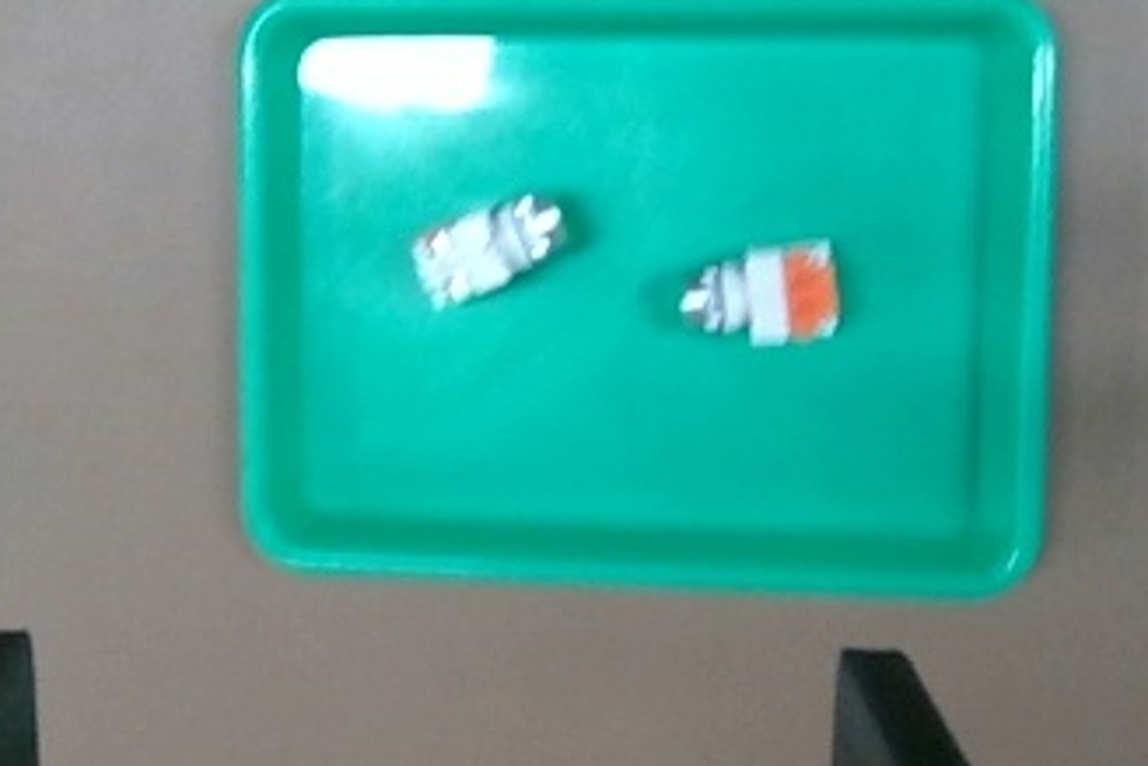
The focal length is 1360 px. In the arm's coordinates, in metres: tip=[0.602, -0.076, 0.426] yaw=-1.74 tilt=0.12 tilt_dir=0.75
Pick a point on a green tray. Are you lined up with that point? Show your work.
Green tray: pixel (652, 547)
Spot straight below the gripper: (598, 343)
Gap right in the image ~ 0.022 m
Gap up in the image ~ -0.089 m
Image right, in the arm's axes = (cos(yaw), sin(yaw)) = (cos(-1.74), sin(-1.74)) = (-0.168, -0.986)
Image up, in the arm's axes = (-sin(yaw), cos(yaw)) = (0.986, -0.168)
Move = gap right * image right + gap up * image up = 0.022 * (-0.168, -0.986) + (-0.089) * (0.986, -0.168) = (-0.091, -0.007) m
Goal = tip + move = (0.602, -0.076) + (-0.091, -0.007) = (0.511, -0.083) m
Length of the move = sqrt((-0.091)**2 + (-0.007)**2) = 0.091 m
Lined up (within 0.02 m)? 0.091 >= 0.02, so no
